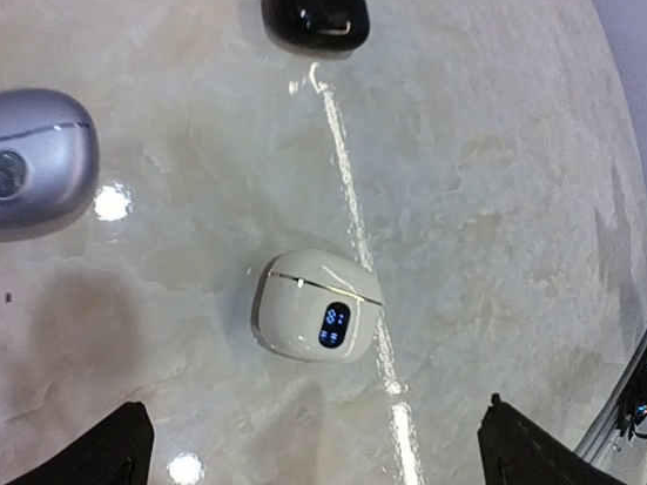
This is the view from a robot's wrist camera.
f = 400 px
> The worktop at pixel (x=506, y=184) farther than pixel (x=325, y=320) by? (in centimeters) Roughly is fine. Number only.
11
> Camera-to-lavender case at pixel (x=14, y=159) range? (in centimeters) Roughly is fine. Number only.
10
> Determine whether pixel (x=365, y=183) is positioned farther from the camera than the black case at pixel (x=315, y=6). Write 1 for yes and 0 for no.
1
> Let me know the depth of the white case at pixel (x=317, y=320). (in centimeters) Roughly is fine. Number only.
15
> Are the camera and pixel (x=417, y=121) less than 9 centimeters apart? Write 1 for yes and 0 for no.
0
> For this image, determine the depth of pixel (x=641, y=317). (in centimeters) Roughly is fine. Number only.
47
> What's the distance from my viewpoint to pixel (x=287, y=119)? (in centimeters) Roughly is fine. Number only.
18
